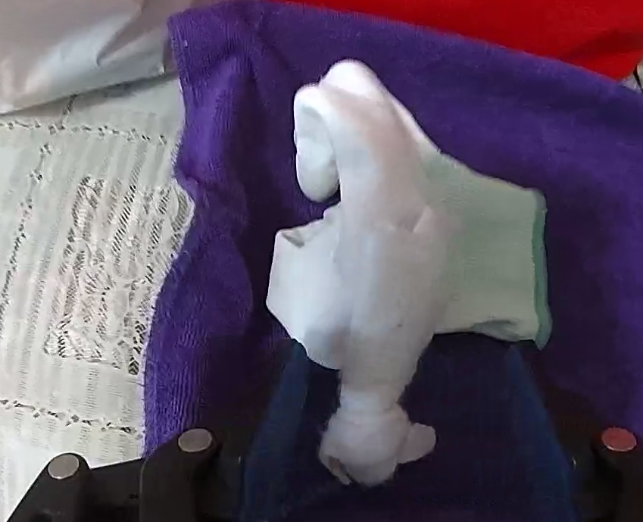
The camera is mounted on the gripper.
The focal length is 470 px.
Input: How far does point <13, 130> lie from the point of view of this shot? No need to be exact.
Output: ~18 centimetres
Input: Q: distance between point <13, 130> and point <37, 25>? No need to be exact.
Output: ~7 centimetres
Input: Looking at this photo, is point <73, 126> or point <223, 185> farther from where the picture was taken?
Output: point <73, 126>
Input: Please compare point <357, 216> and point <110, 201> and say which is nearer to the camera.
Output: point <357, 216>
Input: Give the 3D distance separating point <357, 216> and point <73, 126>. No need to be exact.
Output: ~15 centimetres
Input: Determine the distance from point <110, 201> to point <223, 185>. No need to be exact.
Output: ~7 centimetres
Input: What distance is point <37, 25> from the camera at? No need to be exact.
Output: ~14 centimetres
